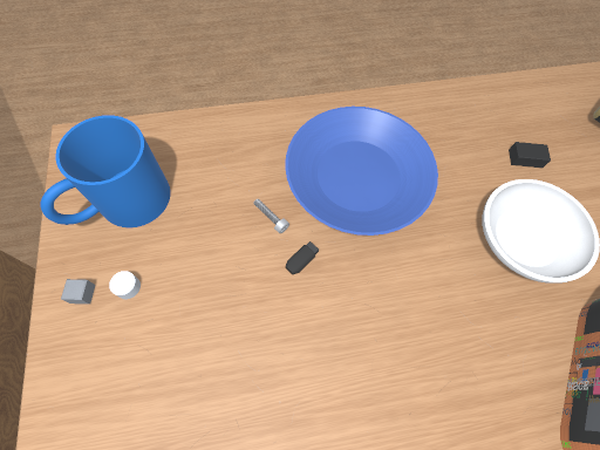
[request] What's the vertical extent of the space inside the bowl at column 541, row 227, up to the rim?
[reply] about 24 mm
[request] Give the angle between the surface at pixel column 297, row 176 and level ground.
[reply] about 32°
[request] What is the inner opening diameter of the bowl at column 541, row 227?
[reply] about 106 mm
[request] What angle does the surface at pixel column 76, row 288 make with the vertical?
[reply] about 89°
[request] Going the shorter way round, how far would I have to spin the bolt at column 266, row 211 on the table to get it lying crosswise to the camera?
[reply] about 46°
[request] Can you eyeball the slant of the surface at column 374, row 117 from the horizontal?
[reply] about 32°
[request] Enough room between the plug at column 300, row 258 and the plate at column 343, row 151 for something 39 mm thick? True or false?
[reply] false
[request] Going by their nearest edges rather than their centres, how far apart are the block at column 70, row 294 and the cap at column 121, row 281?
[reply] about 20 mm
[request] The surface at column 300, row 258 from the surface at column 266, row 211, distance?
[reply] about 65 mm
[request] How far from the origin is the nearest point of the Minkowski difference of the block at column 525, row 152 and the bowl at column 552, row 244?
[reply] about 41 mm
